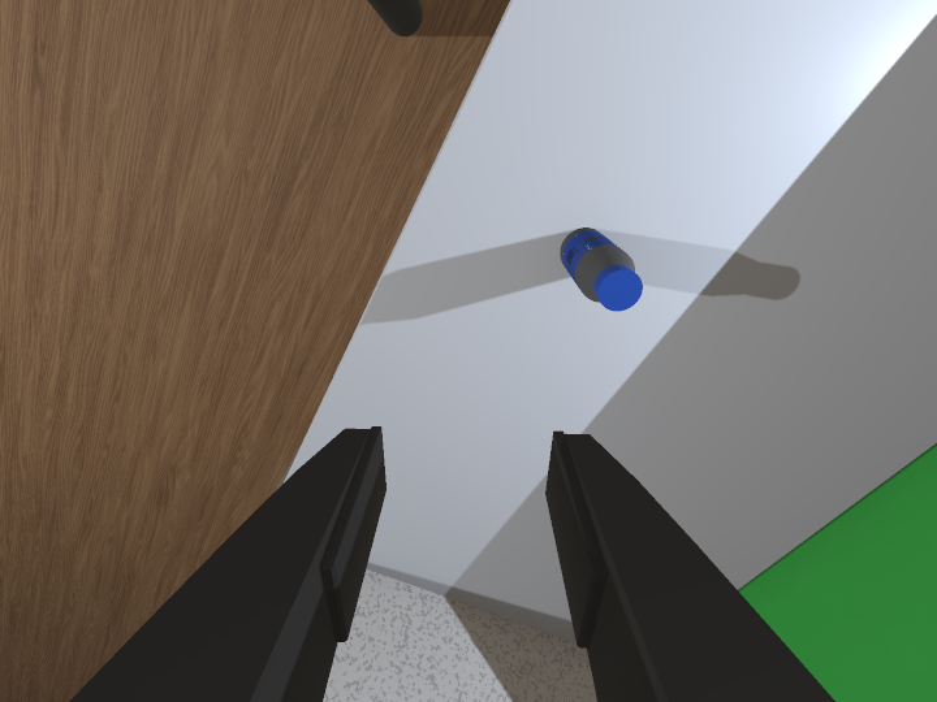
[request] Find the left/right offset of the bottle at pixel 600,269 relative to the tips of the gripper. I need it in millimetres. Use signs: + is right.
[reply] +91
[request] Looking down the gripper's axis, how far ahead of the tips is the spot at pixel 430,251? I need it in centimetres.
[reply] 32.0
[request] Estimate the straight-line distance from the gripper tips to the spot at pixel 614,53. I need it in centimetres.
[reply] 35.6
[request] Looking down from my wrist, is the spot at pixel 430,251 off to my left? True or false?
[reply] true
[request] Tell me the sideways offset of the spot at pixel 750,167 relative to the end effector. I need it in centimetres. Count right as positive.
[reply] +23.3
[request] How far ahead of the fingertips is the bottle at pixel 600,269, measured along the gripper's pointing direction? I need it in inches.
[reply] 8.8
